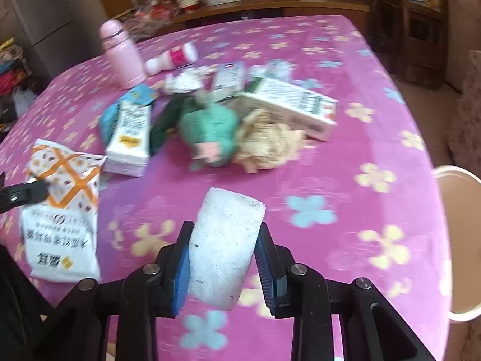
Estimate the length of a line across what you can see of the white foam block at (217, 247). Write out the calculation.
True span ~ 2.8 cm
Edges: (190, 239), (251, 258)
Span in pixels = sqrt((251 - 190)**2 + (258 - 239)**2) = 64 px
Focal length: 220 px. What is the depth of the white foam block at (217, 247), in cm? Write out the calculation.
Depth = focal length * true span / span in pixels = 220 * 2.8 / 64 = 9.6 cm
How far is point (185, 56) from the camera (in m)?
0.41
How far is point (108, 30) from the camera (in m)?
0.35
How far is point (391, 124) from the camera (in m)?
0.22
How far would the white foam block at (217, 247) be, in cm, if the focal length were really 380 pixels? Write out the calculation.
Depth = focal length * true span / span in pixels = 380 * 2.8 / 64 = 16.6 cm
